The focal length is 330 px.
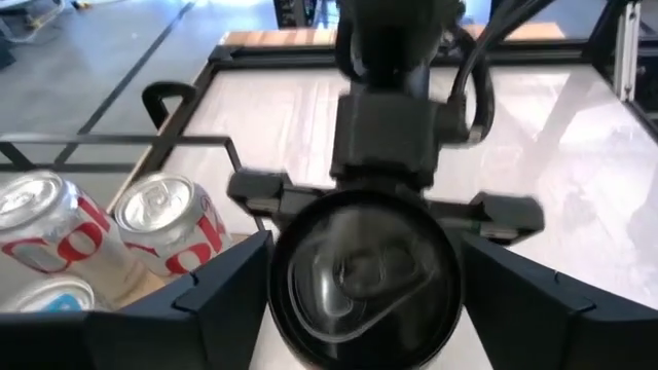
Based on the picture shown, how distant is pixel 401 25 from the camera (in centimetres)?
16.5

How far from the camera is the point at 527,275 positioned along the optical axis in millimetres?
73

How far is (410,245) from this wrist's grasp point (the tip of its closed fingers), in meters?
0.017

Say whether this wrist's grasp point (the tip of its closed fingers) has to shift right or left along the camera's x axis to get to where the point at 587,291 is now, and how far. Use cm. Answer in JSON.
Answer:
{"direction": "right", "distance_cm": 4.1}

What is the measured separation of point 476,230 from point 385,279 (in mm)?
105

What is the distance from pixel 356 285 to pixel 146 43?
3.166 m

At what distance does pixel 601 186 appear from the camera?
429 mm

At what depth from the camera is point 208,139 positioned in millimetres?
258

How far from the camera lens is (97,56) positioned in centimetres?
254.9

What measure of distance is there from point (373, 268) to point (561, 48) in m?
0.752

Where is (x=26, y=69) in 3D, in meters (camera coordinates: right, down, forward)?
(-2.294, -0.893, 2.471)

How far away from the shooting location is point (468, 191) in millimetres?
440

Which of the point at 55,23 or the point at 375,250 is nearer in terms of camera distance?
the point at 375,250

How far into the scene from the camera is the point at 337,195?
0.105 metres

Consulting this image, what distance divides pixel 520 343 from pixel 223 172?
1.554 feet

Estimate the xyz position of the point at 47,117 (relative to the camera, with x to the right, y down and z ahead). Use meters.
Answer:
(-1.744, -0.434, 2.017)

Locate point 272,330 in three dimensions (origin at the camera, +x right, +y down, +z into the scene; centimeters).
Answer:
(-6.0, 14.2, 33.3)

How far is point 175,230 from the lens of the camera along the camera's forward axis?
225 millimetres

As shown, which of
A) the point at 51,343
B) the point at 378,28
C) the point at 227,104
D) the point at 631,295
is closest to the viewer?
the point at 51,343

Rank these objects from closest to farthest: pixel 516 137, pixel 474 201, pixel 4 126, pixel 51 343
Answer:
1. pixel 51 343
2. pixel 474 201
3. pixel 516 137
4. pixel 4 126

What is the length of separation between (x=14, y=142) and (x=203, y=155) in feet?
0.836

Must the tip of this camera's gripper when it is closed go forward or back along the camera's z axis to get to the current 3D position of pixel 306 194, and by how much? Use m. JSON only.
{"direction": "forward", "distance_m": 0.088}

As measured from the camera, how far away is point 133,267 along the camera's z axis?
0.307 m

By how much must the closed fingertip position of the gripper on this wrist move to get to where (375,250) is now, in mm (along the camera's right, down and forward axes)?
(3, -1, -11)

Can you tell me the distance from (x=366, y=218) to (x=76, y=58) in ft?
10.865

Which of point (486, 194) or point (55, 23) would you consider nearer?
point (486, 194)

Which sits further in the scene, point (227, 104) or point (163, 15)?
point (163, 15)
